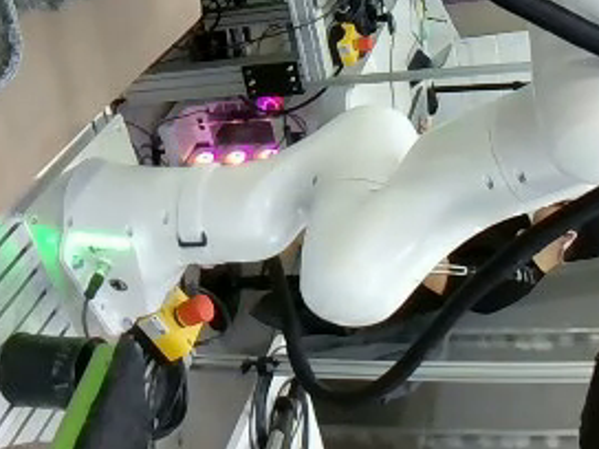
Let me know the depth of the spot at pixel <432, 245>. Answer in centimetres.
73
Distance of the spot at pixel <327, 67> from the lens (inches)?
75
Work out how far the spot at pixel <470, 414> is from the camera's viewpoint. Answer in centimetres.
332
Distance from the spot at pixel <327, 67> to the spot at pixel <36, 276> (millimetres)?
1191
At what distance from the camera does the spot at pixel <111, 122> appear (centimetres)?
100
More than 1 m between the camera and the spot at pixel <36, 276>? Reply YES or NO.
NO
